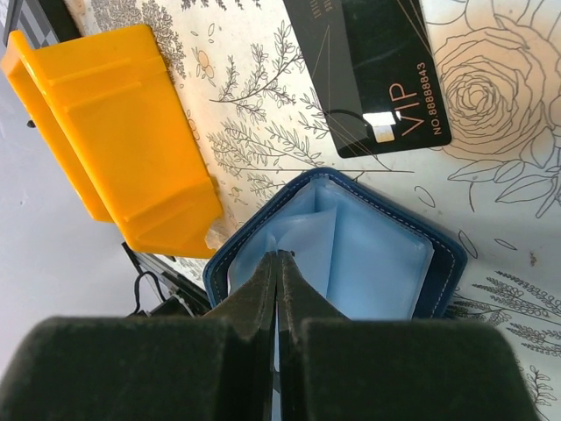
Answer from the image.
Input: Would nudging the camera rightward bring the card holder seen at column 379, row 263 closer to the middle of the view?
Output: Yes.
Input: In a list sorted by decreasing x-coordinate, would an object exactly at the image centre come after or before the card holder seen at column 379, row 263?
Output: After.
